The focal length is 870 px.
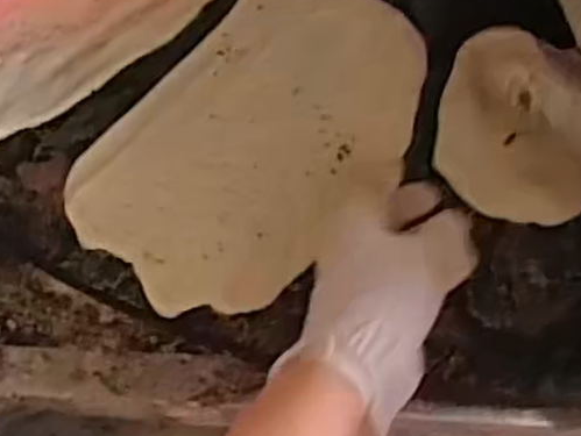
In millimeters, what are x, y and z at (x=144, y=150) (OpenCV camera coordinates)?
(-88, -41, 524)

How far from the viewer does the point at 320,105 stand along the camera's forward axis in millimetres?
537

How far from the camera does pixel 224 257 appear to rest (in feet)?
1.617

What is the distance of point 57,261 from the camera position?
0.494m

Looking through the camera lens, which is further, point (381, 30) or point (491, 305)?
point (381, 30)

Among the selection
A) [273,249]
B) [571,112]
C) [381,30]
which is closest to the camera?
[571,112]

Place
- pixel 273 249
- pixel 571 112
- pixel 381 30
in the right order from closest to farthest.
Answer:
pixel 571 112 → pixel 273 249 → pixel 381 30

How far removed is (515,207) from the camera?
20.27 inches

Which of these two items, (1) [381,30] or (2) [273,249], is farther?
(1) [381,30]

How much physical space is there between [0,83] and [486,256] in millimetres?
312

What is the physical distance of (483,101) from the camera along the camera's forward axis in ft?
1.752

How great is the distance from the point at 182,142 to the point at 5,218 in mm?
115

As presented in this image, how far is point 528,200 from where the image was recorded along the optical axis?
1.680ft

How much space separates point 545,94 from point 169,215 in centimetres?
21.6

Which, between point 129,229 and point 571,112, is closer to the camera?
point 571,112

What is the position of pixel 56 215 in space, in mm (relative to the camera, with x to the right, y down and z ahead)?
(-138, -1, 506)

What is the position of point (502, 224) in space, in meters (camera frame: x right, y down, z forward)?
(0.118, 0.004, 0.501)

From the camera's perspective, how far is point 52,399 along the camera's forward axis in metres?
0.532

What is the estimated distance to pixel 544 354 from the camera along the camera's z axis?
485 millimetres

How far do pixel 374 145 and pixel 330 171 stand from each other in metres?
0.031

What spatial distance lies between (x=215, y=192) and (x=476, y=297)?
6.28 inches

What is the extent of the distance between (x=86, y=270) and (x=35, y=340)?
82 mm

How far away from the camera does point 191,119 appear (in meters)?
0.532
